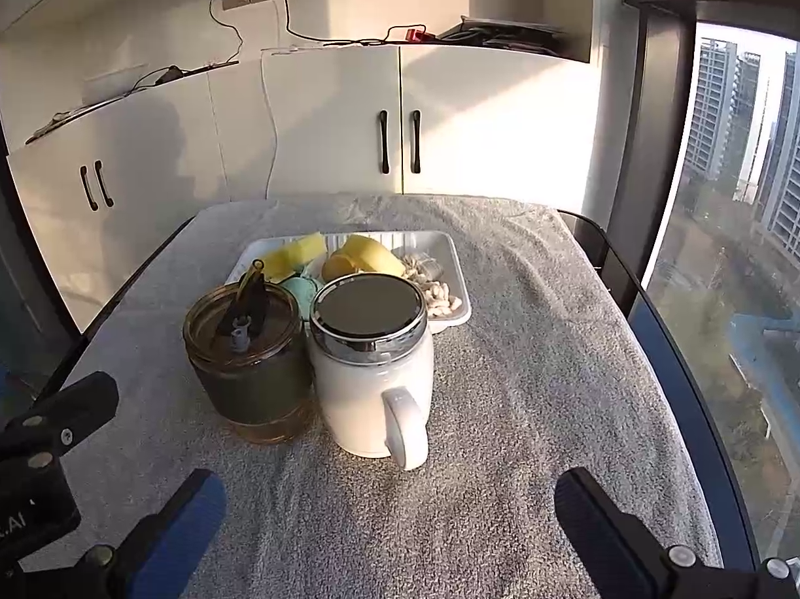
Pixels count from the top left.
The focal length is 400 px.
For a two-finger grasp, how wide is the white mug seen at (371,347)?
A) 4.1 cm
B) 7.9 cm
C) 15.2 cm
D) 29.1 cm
B
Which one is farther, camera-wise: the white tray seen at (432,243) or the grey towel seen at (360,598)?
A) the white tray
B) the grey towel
A
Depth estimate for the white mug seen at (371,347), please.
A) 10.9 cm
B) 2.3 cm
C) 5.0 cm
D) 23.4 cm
D
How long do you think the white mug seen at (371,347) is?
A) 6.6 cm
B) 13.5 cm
B
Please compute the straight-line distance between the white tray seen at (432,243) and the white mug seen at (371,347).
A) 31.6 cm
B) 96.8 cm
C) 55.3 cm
A
